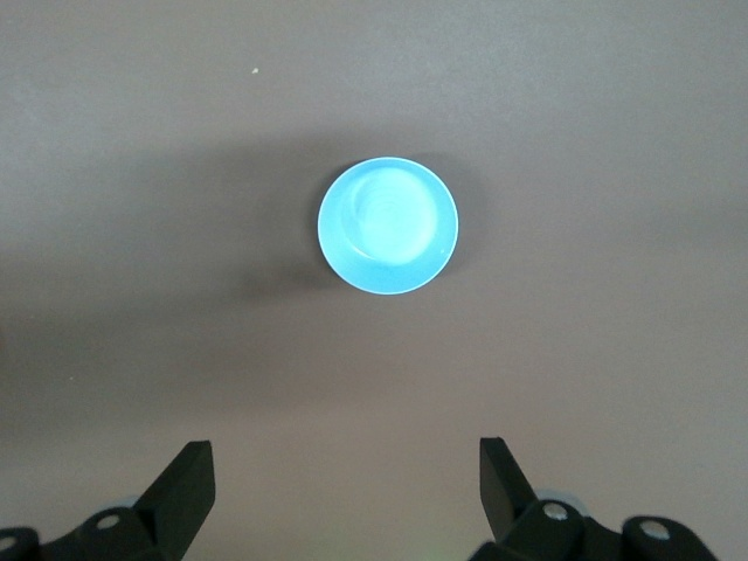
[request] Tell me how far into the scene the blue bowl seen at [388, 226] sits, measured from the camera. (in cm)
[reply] About 42.8 cm from the camera.
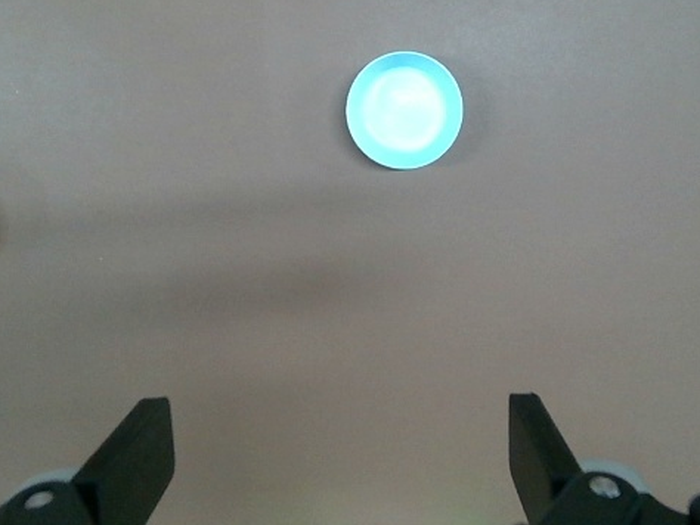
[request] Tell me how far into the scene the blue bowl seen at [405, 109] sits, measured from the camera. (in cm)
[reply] About 62.7 cm from the camera.
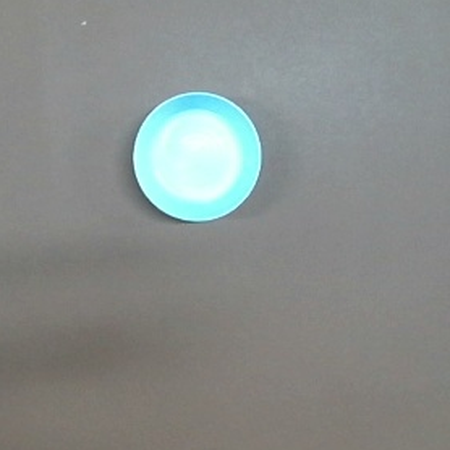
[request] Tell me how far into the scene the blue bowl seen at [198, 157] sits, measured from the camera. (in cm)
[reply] About 62.8 cm from the camera.
